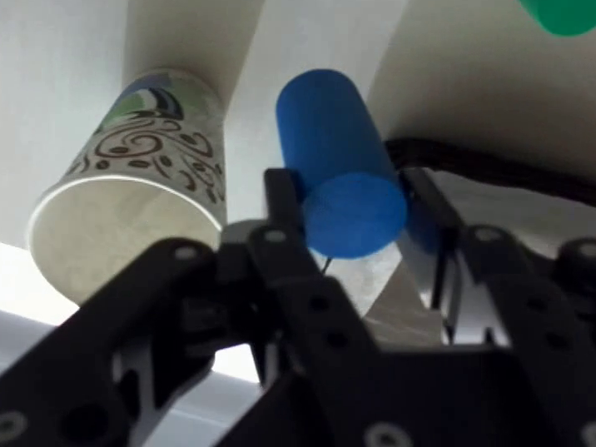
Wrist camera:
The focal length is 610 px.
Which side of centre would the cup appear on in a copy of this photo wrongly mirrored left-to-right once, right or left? Right
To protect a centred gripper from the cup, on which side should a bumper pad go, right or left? Left
